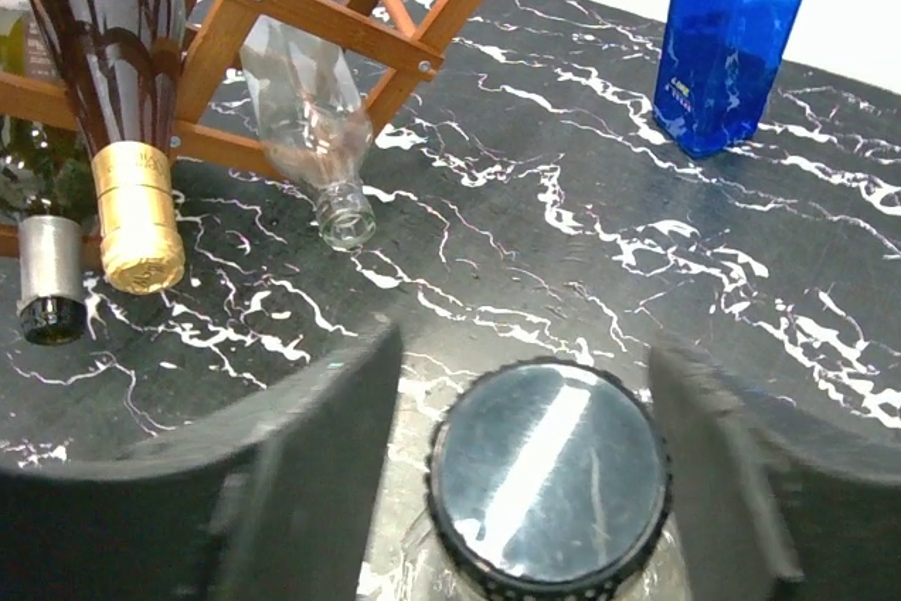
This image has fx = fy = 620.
On a round trip from its current spot to the black cap at (54, 313) and back, does the gripper's outbound leg head left in the camera view? Answer: yes
Sliding the black cap at (54, 313) straight sideways out of the frame, which way is the longer trip, right or left? Answer: right
